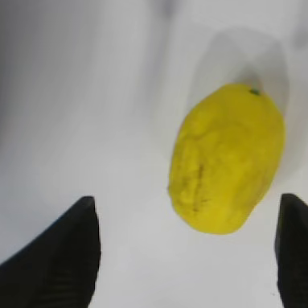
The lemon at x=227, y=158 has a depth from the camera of 16.3 cm.
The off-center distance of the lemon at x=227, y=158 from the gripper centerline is 1.9 cm to the right.
